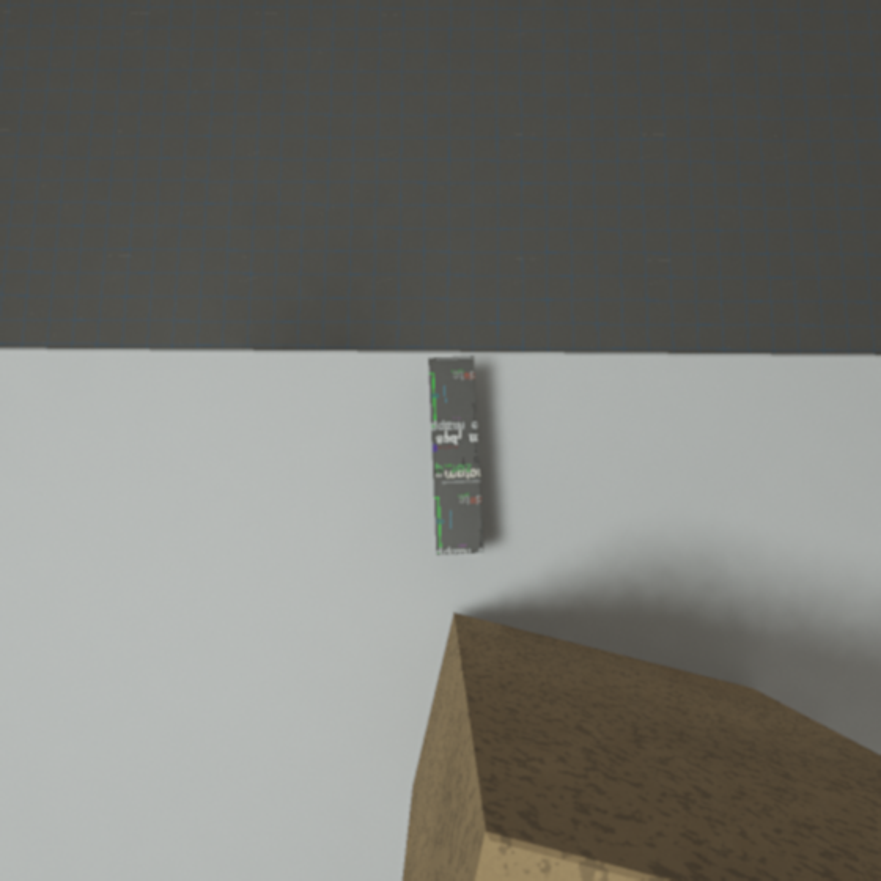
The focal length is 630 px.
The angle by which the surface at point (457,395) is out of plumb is 90 deg.
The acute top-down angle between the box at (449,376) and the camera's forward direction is 2 deg.
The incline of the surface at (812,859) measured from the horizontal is 90 deg.
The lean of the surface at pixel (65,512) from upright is 90 deg.
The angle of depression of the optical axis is 82 deg.
